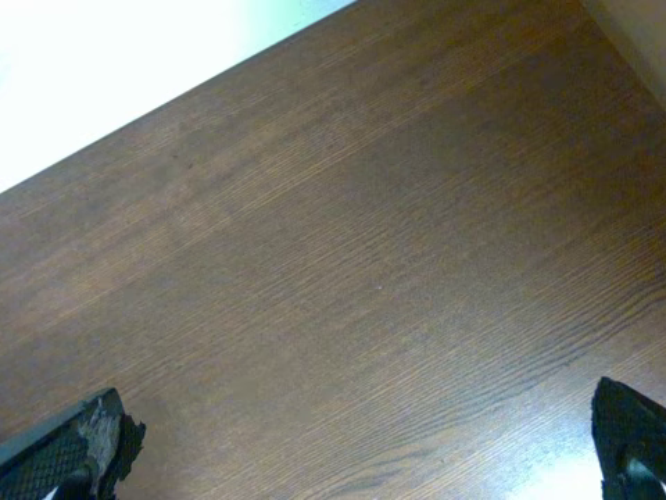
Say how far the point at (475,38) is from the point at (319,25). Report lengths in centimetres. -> 16.4 cm
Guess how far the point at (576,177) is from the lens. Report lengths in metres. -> 0.436 m
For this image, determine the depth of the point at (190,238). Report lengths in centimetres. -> 43.9 cm
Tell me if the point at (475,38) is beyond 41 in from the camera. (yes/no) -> No
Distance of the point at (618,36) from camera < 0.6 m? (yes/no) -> Yes
